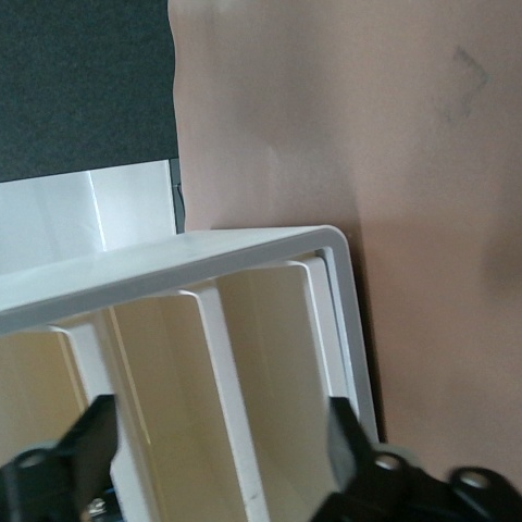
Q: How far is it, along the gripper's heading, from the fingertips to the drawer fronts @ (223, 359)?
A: 7.1 centimetres
